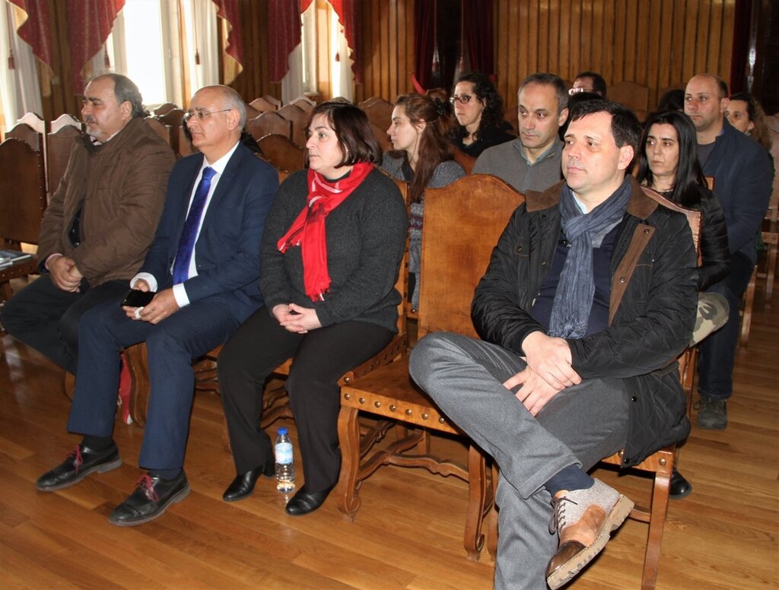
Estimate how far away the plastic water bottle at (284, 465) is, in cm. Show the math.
Edge pixels: (282, 426), (286, 495)
Physical size ≈ 23.9 cm
Size in pixels = sqrt((286 - 282)^2 + (495 - 426)^2) = 69 px
Focal length ≈ 750 px
Distance from the camera = focal length * physical size / size in pixels = 750 * 23.9 / 69 = 259.8 cm
